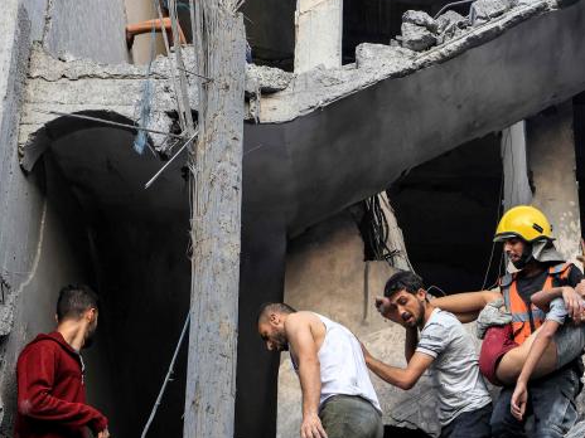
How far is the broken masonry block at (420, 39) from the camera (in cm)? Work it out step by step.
Opposite edges: (400, 32), (438, 43)
True size ≈ 25.8 cm
Size in pixels = sqrt((438 - 400)^2 + (43 - 32)^2) = 40 px
Focal length ≈ 1170 px
Distance from the camera = focal length * true size / size in pixels = 1170 * 25.8 / 40 = 754.6 cm
